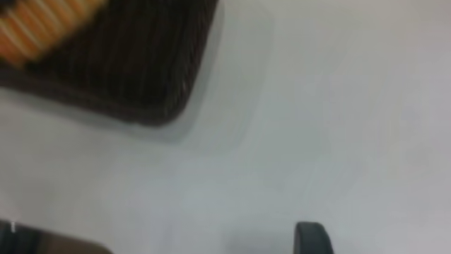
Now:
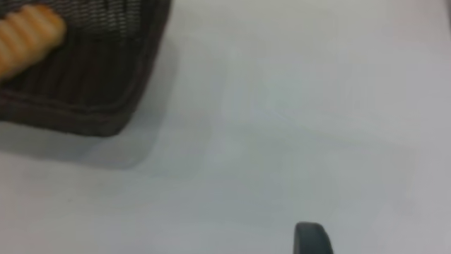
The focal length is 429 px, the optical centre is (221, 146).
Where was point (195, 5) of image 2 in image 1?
out of view
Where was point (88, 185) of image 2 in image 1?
[135, 154]
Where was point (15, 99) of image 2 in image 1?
[72, 95]
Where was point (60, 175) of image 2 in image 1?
[110, 143]
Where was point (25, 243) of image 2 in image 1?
[83, 204]
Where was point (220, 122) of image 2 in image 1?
[258, 99]
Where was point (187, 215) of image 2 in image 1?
[220, 191]
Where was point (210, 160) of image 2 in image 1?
[245, 139]
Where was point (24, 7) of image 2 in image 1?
out of view
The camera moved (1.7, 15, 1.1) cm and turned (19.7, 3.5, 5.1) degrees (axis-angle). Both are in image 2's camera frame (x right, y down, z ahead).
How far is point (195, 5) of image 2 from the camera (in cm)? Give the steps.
Match in image 1: out of view, so can't triangulate
Depth by eye ≈ 60.5 cm
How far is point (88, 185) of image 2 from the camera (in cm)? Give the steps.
Match in image 1: (135, 154)
Lens distortion: small
Corrected for the turn = (135, 154) rotated by (-19.7, -3.5, -5.1) degrees = (108, 320)
Disparity in y = 320 − 185 = 135 px
Pixels from centre = 320 − 146 = 174 px
Depth = (focal length × move down − pixels from centre × move ahead) / disparity = (429 × 15 − 174 × 1.1) / 135 = (6435 − 191.4) / 135 = 6243.6 / 135 = 46.2 cm
